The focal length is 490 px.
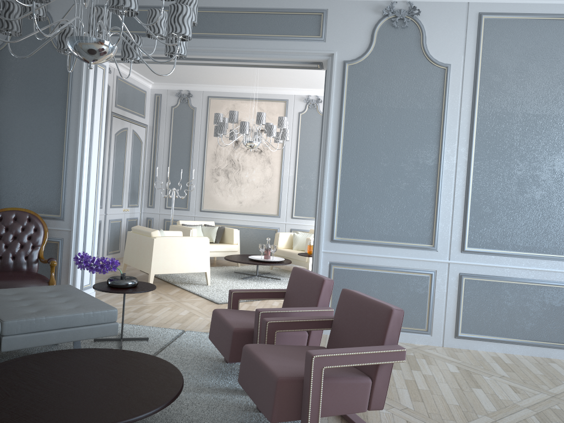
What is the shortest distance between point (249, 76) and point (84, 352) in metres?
5.24

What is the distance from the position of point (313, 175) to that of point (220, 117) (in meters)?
2.02

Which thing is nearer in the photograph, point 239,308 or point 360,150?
point 360,150

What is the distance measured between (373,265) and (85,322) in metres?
2.16

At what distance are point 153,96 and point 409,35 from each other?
5.12 meters

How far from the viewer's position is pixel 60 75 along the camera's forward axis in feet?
13.7

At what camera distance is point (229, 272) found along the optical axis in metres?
6.51

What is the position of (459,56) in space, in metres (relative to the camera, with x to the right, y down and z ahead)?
(1.36, -1.13, 3.76)

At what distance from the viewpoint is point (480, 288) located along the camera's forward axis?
3.74m

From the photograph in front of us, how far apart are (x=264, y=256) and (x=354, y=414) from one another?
396 cm

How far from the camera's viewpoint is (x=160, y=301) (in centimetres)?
466

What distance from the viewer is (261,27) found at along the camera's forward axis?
13.0 ft

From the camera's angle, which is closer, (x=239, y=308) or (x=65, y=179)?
(x=65, y=179)

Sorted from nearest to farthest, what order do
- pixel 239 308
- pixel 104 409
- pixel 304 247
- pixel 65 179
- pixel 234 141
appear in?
pixel 104 409 → pixel 65 179 → pixel 239 308 → pixel 304 247 → pixel 234 141

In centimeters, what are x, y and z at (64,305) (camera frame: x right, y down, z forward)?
(-125, 59, 279)

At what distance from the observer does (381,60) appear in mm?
3831

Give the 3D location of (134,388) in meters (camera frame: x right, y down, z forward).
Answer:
(-0.61, 0.77, 2.03)

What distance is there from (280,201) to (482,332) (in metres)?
4.29

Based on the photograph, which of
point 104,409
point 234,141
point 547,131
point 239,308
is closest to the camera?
point 104,409

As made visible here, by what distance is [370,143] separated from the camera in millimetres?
3847

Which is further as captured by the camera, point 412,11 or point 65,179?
point 65,179

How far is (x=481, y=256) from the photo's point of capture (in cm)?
374

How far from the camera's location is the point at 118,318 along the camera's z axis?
155 inches
